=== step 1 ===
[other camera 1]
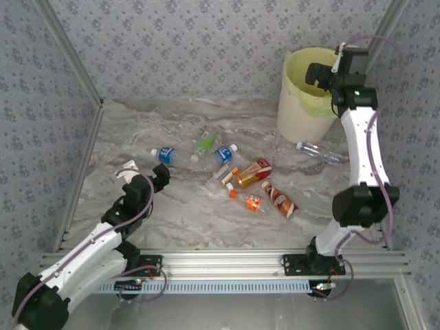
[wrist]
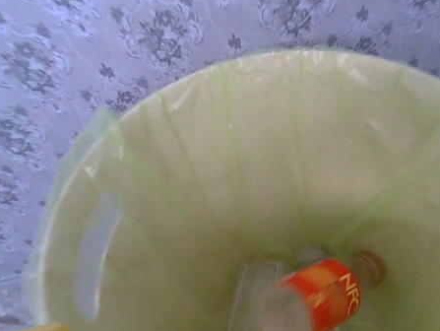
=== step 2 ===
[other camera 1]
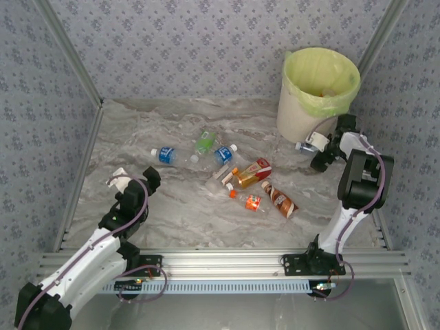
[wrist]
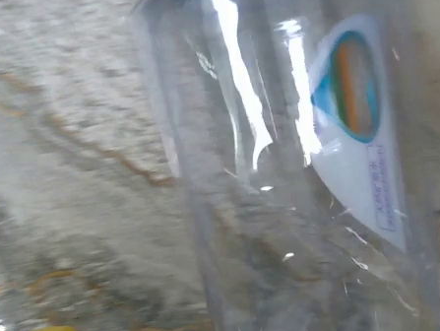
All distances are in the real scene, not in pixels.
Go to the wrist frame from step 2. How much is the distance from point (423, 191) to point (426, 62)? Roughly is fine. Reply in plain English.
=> Approximately 52 millimeters.
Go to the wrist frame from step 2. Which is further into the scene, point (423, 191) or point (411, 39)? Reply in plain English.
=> Point (423, 191) is further.
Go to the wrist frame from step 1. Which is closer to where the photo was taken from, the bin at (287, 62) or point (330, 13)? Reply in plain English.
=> Pretty sure it's the bin at (287, 62).
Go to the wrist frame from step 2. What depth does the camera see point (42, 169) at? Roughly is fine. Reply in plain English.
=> About 107 millimeters.
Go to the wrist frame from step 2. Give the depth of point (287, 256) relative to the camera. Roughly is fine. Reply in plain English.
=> 121 millimeters, roughly.
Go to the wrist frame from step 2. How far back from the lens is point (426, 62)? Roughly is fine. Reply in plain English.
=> Point (426, 62) sits about 91 millimeters away.
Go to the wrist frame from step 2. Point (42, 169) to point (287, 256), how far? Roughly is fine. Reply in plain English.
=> Around 76 millimeters.
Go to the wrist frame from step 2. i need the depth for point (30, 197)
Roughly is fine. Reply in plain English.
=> Looks like 108 millimeters.
